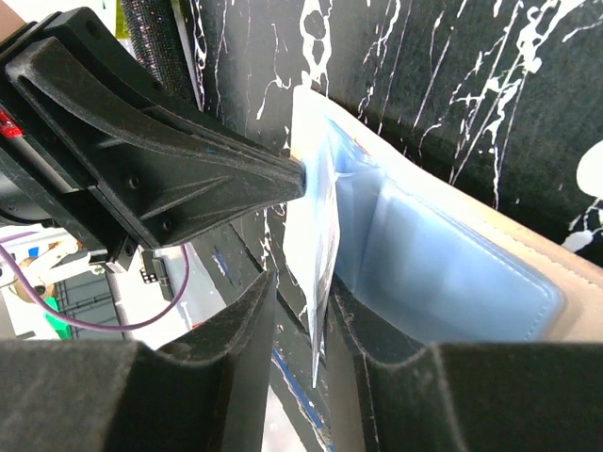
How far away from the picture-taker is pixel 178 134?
158mm

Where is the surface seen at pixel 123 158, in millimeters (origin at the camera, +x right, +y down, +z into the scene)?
(-79, -32, 164)

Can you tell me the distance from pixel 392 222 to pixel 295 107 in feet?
0.295

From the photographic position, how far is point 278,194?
0.183 metres

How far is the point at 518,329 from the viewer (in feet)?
0.339

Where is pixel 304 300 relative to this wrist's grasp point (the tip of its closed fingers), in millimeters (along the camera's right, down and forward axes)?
(3, 27, 95)

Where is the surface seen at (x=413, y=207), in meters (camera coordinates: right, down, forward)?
(0.037, -0.007, 0.124)

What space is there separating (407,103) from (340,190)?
39 mm

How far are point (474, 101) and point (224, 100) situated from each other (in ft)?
0.673

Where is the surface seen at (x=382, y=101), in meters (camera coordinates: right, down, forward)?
(0.030, -0.048, 0.137)

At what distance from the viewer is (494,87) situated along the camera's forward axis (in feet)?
0.331

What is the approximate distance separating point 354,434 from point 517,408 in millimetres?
45

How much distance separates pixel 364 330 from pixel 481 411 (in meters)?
0.056

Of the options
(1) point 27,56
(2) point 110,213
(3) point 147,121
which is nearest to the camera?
(1) point 27,56

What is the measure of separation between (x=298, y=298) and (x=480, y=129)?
0.568ft

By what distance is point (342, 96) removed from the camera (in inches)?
6.16

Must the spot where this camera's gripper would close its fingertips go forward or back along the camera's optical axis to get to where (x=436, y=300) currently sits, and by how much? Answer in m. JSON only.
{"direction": "back", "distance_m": 0.027}

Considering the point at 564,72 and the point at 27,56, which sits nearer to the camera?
the point at 564,72

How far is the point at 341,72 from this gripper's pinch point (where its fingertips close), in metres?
0.087

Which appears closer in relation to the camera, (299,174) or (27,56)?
(27,56)

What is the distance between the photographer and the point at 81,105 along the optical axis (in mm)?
132

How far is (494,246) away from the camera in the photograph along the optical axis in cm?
10.6

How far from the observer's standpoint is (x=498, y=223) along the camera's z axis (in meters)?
0.106

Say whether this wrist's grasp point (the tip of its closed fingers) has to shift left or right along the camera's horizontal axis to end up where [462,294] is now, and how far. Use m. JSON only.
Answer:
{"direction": "right", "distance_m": 0.052}

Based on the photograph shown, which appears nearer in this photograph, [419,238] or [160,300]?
[419,238]

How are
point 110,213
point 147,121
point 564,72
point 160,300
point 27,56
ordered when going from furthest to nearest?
point 160,300 → point 110,213 → point 147,121 → point 27,56 → point 564,72

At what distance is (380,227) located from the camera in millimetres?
137
